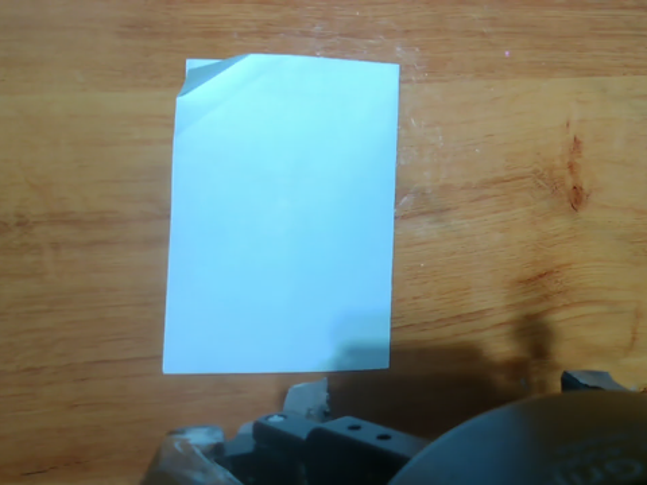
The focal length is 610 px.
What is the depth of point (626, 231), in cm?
42.5
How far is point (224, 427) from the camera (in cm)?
42.6
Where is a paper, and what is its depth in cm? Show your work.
Pixel: (286, 132)
Edge pixels: (275, 371), (287, 56)
Span in pixels = sqrt((287 - 275)**2 + (371 - 56)**2) = 315 px
Actual span ~ 21.8 cm
Distance = focal length * actual span / span in pixels = 610 * 21.8 / 315 = 42.2 cm
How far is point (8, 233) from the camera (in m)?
0.426
